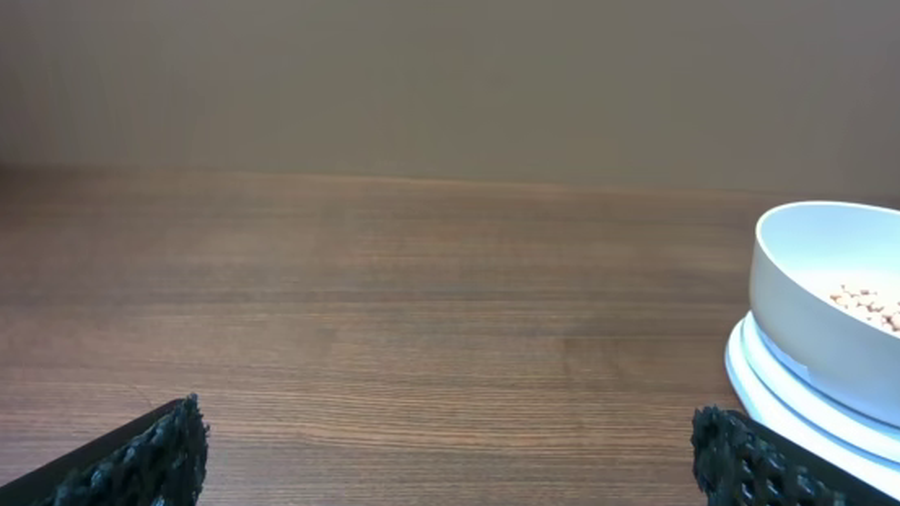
Tell me how much farther the gripper must advance to line up with the white bowl at pixel (829, 244).
=> 25.5 centimeters
left or right of the gripper, the white bowl at pixel (829, 244)?
=> Right
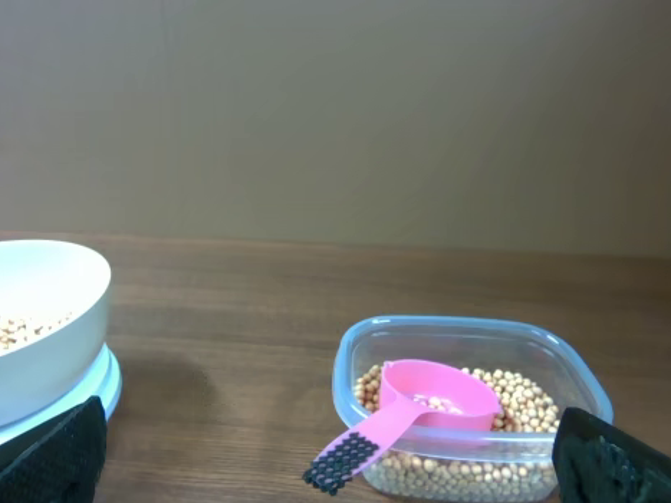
Tell me how much farther the gripper must advance to line up with the white bowl at pixel (12, 278).
=> 25.6 centimeters
left or right of the gripper, the white bowl at pixel (12, 278)?
=> Left
